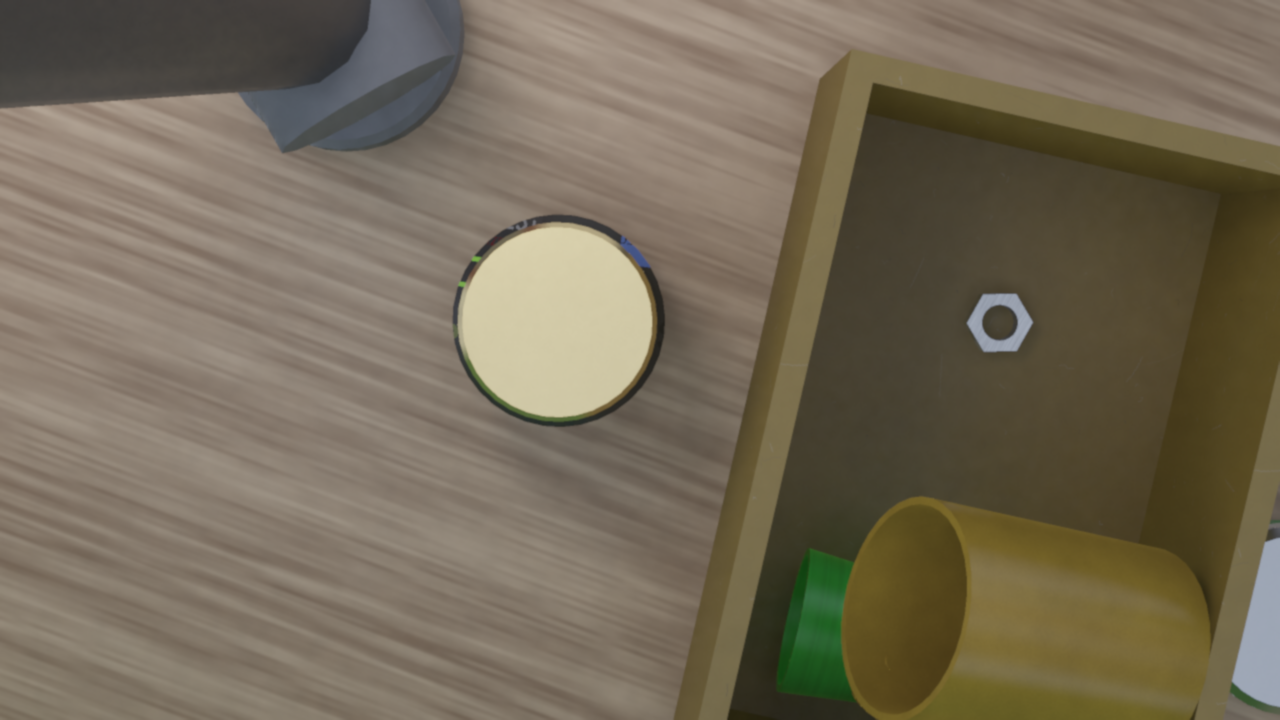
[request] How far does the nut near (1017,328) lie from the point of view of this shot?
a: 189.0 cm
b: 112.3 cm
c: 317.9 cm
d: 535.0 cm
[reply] b
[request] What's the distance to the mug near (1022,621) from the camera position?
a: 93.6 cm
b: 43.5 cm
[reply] a
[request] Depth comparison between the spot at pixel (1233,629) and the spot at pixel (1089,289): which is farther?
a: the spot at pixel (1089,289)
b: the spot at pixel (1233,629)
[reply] a
